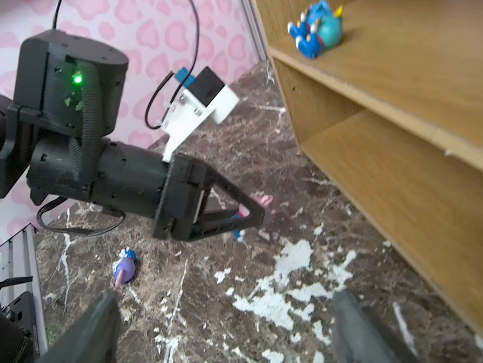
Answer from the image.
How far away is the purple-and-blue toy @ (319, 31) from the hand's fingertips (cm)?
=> 25.3 centimetres
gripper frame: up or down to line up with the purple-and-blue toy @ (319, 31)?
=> up
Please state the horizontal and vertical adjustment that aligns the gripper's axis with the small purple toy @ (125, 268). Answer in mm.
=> 136 millimetres to the left, then 228 millimetres down
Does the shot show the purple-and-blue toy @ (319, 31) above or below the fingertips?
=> above
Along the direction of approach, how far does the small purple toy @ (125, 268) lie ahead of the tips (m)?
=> 0.213 metres
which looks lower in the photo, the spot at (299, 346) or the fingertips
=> the spot at (299, 346)
